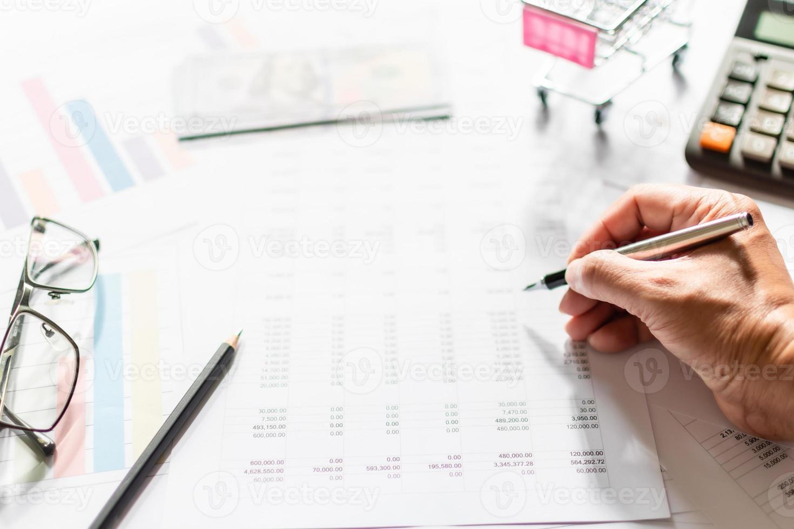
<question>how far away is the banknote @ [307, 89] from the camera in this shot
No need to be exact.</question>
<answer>20in</answer>
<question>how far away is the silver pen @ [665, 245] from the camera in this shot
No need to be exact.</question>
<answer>16in</answer>
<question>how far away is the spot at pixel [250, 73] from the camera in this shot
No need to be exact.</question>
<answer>21in</answer>
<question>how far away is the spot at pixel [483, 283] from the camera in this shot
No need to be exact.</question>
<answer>18in</answer>
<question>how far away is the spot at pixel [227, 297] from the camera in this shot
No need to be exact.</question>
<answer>18in</answer>
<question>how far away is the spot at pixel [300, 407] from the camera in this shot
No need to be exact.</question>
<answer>17in</answer>
